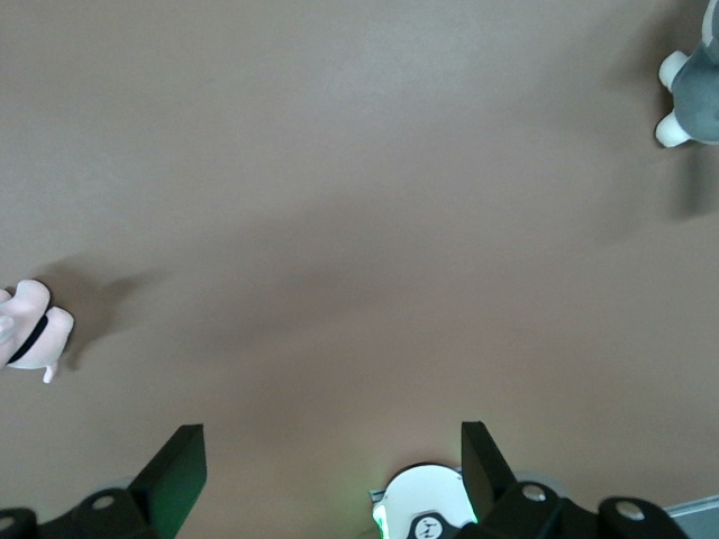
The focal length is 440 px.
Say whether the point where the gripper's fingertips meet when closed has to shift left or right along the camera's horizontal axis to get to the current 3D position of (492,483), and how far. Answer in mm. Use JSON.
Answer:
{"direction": "right", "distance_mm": 45}

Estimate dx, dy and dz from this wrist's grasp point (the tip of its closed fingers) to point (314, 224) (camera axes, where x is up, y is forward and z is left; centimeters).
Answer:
(12.4, 42.5, 5.4)

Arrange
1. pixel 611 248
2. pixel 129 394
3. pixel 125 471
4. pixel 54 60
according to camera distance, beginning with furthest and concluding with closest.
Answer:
1. pixel 125 471
2. pixel 129 394
3. pixel 611 248
4. pixel 54 60

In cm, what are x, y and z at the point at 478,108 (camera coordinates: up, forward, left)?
(20.6, 54.7, -14.6)

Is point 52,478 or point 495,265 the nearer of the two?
point 495,265

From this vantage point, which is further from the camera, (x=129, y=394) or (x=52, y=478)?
(x=52, y=478)

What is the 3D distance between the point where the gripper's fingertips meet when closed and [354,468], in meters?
0.62

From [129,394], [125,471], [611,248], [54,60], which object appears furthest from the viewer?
[125,471]

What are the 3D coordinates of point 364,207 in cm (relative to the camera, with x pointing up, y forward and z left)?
(8.6, 58.3, -0.3)

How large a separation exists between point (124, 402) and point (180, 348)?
13.7 centimetres

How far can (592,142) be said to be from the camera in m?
0.56

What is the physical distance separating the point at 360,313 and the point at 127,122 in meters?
0.39

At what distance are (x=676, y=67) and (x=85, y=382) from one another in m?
0.92

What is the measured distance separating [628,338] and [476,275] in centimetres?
26.2

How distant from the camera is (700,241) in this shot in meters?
0.61

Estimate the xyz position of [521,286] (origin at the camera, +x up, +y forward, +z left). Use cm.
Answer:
(-2.3, 62.5, -23.0)

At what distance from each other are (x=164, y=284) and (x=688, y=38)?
2.448 ft

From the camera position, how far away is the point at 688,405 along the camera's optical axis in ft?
2.28

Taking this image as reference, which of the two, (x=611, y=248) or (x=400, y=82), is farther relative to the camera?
(x=611, y=248)

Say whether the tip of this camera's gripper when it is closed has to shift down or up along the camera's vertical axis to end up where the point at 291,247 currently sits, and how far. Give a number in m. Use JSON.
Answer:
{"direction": "up", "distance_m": 0.092}

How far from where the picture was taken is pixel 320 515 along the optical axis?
75.3 centimetres

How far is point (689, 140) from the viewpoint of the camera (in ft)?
1.85

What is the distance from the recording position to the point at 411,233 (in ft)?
1.96

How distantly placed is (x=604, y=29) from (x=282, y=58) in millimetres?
392

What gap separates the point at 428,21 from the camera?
51.5 cm

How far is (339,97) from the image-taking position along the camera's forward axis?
540 mm

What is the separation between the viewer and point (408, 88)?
538 millimetres
